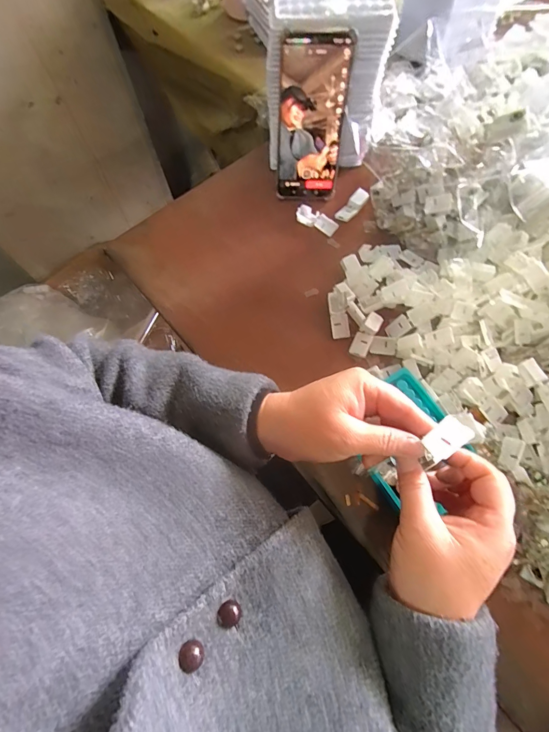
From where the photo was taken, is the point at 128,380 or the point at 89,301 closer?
the point at 128,380

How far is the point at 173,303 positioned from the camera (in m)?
0.439

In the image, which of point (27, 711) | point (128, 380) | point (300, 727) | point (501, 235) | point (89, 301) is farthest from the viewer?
point (89, 301)

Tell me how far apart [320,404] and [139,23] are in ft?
2.592

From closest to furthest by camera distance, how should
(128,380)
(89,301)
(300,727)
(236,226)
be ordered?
(300,727) → (128,380) → (236,226) → (89,301)

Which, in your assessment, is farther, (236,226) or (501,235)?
(236,226)

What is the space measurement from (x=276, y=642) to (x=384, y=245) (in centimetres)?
43.5

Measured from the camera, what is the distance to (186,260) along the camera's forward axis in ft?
1.490

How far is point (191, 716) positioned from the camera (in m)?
0.168

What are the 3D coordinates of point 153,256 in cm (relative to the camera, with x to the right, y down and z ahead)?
(-16.1, -14.4, 46.9)

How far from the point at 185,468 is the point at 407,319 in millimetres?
301

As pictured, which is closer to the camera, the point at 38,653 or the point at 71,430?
the point at 38,653

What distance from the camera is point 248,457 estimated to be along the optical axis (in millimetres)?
284

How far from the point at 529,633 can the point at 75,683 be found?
1.193ft

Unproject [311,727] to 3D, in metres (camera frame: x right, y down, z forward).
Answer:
(0.020, 0.196, 0.184)

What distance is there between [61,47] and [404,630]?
1.024m

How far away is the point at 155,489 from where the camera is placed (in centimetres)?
21.9

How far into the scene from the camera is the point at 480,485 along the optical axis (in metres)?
0.239

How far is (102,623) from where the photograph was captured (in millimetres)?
170

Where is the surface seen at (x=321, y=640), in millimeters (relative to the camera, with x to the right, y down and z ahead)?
(29, 172, 215)

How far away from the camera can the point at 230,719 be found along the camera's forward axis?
0.592 feet

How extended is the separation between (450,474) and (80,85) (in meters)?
0.970

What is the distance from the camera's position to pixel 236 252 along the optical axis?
46.6 centimetres
